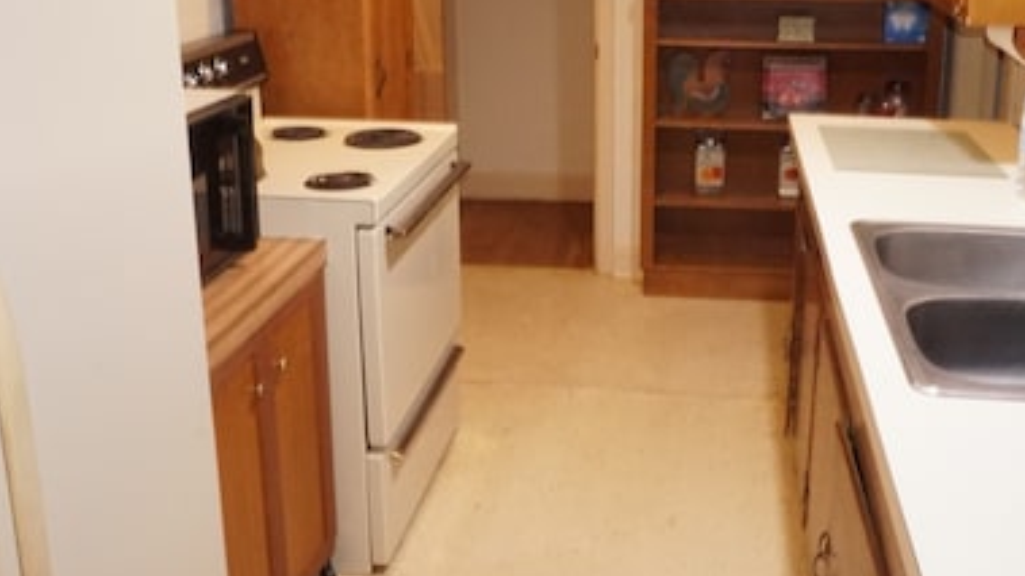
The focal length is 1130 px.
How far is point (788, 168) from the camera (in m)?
4.152
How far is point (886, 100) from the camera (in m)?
4.137
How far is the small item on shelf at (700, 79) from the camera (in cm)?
424.6
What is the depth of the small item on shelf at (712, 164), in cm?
424.6
